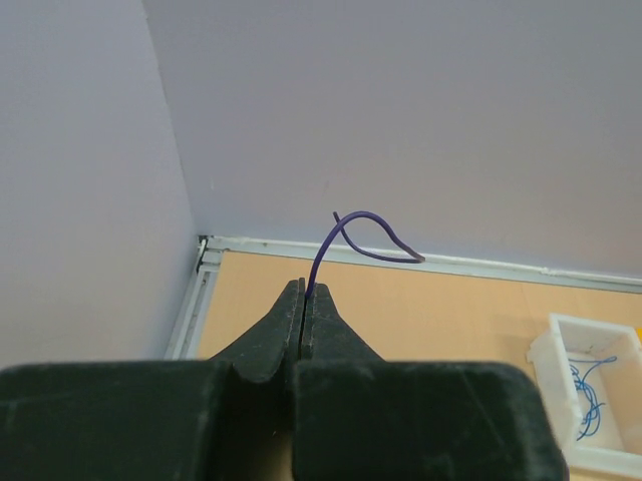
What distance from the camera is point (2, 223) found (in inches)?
9.86

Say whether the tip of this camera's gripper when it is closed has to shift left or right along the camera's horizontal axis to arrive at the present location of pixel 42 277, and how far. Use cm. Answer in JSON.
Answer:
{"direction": "left", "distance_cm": 20.6}

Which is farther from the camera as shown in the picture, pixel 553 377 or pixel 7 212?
pixel 553 377

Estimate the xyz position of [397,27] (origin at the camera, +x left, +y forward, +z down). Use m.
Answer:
(-0.078, 0.409, -0.230)

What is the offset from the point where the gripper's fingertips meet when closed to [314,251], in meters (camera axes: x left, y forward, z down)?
(0.010, 0.526, -0.008)

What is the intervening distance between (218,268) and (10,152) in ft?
1.301

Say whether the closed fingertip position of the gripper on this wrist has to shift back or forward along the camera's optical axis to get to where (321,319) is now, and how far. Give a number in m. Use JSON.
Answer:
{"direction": "back", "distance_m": 0.047}

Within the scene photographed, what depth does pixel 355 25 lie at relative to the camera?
410 mm

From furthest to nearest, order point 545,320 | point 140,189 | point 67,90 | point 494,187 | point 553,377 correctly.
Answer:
point 545,320, point 494,187, point 553,377, point 140,189, point 67,90

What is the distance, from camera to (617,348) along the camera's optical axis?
21.28 inches

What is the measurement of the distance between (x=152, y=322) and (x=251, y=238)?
0.227m

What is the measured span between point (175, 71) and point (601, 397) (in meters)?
0.706

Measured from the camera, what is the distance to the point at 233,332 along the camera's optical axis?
55.8 cm

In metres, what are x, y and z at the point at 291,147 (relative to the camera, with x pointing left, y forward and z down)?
(0.044, 0.536, -0.135)

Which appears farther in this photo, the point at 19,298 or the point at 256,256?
the point at 256,256

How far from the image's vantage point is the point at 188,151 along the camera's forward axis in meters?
0.549

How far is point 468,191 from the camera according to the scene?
0.577 metres

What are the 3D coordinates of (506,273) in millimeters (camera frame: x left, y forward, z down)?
(-320, 685, 47)

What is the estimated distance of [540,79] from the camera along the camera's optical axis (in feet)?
1.448

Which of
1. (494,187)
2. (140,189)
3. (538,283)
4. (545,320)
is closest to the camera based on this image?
(140,189)

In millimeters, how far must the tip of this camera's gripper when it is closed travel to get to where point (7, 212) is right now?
230

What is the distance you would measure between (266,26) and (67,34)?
0.195 meters

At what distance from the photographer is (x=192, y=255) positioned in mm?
650

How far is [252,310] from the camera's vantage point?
0.584m

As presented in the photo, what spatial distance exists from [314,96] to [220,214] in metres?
0.266

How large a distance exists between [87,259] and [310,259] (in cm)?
36.5

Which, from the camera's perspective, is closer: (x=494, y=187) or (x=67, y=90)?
(x=67, y=90)
